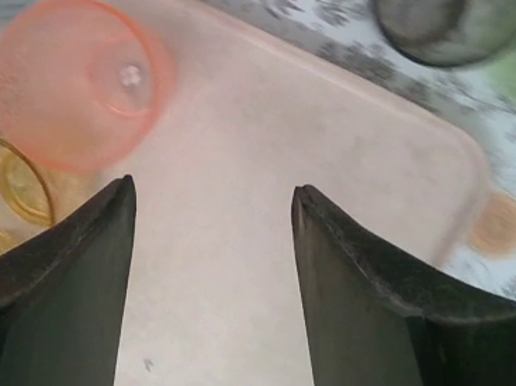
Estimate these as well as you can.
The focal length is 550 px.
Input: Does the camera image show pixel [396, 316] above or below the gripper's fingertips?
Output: below
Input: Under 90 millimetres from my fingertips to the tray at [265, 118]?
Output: no
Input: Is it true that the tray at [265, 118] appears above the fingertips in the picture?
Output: yes
